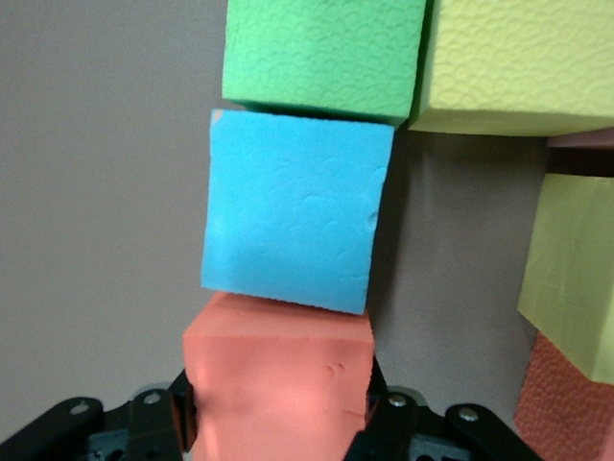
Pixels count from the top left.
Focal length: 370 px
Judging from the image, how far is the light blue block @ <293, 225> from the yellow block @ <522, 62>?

Best guess: 7.9 centimetres.

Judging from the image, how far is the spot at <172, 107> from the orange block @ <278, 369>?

Best guess: 13.4 centimetres.

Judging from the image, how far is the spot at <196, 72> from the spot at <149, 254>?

Best guess: 9.5 centimetres.

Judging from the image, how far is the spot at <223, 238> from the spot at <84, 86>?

Best guess: 12.6 centimetres.

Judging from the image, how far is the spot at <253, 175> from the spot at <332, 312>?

Best guess: 5.5 centimetres.

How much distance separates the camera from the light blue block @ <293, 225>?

I'd say 12.4 centimetres.

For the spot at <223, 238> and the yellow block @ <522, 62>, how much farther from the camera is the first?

I'd say 3.1 centimetres.

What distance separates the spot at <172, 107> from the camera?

Around 18.0 centimetres.

